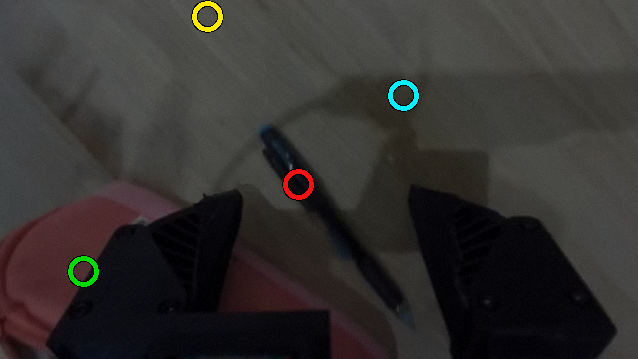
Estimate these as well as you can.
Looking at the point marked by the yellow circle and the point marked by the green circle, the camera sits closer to the point marked by the green circle.
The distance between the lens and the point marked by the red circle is 208 mm.
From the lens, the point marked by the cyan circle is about 198 mm away.
